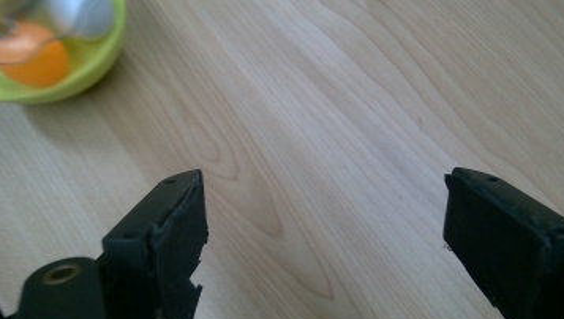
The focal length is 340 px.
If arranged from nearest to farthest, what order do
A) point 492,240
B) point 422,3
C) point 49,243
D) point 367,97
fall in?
1. point 492,240
2. point 49,243
3. point 367,97
4. point 422,3

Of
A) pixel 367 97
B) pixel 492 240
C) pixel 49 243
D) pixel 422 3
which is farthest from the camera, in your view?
pixel 422 3

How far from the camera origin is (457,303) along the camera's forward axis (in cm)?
16.5

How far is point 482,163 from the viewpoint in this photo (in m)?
0.187

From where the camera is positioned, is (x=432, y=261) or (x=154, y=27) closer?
(x=432, y=261)

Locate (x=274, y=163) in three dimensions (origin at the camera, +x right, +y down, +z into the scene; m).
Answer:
(-0.004, 0.002, 0.182)

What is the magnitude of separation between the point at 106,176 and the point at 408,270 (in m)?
0.159

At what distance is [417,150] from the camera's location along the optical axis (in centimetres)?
18.8

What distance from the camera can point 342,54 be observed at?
203mm

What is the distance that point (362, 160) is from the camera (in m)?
0.185

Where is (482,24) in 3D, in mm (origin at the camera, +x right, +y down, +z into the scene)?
(129, -87, 215)

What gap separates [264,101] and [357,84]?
2.17 inches

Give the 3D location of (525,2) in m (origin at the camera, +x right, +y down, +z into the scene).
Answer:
(0.163, -0.105, 0.223)

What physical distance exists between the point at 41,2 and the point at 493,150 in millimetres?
230

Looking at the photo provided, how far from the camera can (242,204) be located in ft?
0.575

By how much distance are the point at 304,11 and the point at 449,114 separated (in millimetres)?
107

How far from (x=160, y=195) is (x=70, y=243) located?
4.47 inches

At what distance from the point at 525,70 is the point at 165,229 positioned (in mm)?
233

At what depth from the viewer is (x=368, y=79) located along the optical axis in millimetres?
199

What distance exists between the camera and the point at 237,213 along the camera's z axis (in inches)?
6.84

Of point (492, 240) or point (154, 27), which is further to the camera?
point (154, 27)

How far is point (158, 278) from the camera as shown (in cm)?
6.7
